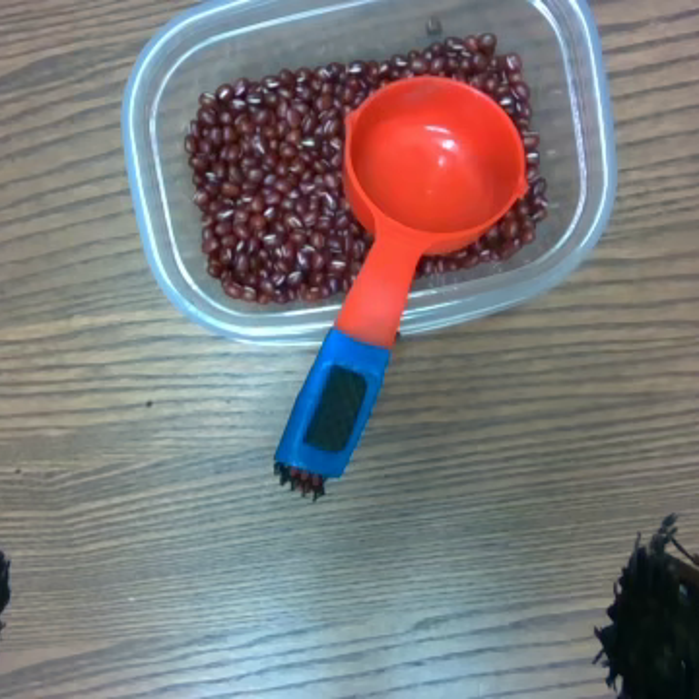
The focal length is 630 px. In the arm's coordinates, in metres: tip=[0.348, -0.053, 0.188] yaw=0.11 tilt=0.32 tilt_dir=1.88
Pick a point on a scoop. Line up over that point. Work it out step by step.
Scoop: pixel (432, 146)
Where the gripper would land: (340, 416)
Gap right in the picture ≈ 0.032 m
Gap up in the picture ≈ 0.093 m
Picture right, in the arm's axes = (cos(yaw), sin(yaw)) = (cos(0.11), sin(0.11)) = (0.994, 0.110)
Picture up, in the arm's axes = (-sin(yaw), cos(yaw)) = (-0.110, 0.994)
Move = gap right * picture right + gap up * picture up = 0.032 * (0.994, 0.110) + 0.093 * (-0.110, 0.994) = (0.022, 0.096) m
Target = tip + move = (0.348, -0.053) + (0.022, 0.096) = (0.370, 0.043) m
Length of the move = sqrt(0.022^2 + 0.096^2) = 0.098 m
Lined up before moving (within 0.02 m)? 0.098 >= 0.02, so no
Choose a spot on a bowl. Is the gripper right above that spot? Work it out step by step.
Bowl: pixel (237, 37)
Where the gripper would land: (340, 416)
Gap right in the picture ≈ -0.037 m
Gap up in the picture ≈ 0.126 m
Picture right, in the arm's axes = (cos(yaw), sin(yaw)) = (cos(0.11), sin(0.11)) = (0.994, 0.110)
Picture up, in the arm's axes = (-sin(yaw), cos(yaw)) = (-0.110, 0.994)
Move = gap right * picture right + gap up * picture up = -0.037 * (0.994, 0.110) + 0.126 * (-0.110, 0.994) = (-0.051, 0.121) m
Target = tip + move = (0.348, -0.053) + (-0.051, 0.121) = (0.297, 0.068) m
Length of the move = sqrt((-0.051)^2 + 0.121^2) = 0.131 m
Lined up (within 0.02 m)? 0.131 >= 0.02, so no
